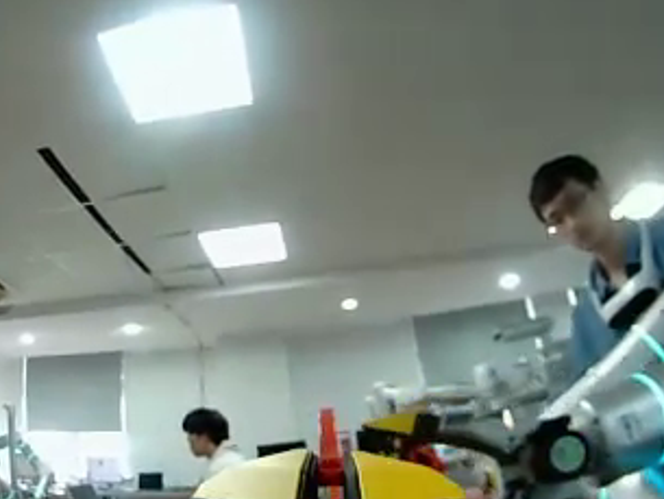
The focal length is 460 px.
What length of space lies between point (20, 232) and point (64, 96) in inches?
55.92

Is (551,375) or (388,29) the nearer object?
(388,29)

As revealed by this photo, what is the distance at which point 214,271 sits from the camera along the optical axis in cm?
377.7

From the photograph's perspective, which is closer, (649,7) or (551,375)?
(649,7)

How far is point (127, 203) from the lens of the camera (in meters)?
2.657

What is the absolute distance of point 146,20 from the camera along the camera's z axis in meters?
1.508

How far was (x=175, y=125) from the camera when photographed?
2134 millimetres

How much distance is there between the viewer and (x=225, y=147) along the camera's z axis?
2365 millimetres

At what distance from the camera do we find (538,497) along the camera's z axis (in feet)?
1.102

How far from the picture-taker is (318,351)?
5051 mm

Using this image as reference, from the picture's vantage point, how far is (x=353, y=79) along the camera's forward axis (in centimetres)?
205.7

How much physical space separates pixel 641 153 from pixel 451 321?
2870 millimetres

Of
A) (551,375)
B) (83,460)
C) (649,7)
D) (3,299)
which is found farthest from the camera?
(83,460)

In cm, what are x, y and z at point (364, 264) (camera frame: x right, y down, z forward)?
(29.1, 13.7, 411.3)

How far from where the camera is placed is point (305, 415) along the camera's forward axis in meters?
4.764

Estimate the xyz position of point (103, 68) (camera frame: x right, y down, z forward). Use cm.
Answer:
(-98.1, -77.7, 169.9)

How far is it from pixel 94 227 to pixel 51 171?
0.679 m

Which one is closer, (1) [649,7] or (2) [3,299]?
(1) [649,7]

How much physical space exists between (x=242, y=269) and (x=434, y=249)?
5.549ft

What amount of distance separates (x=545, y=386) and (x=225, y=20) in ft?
7.742

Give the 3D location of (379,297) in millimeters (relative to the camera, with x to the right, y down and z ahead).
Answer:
(477, 478, 4566)

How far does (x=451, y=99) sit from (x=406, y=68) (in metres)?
0.368

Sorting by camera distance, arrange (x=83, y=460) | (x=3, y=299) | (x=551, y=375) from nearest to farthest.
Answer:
(x=551, y=375) → (x=3, y=299) → (x=83, y=460)
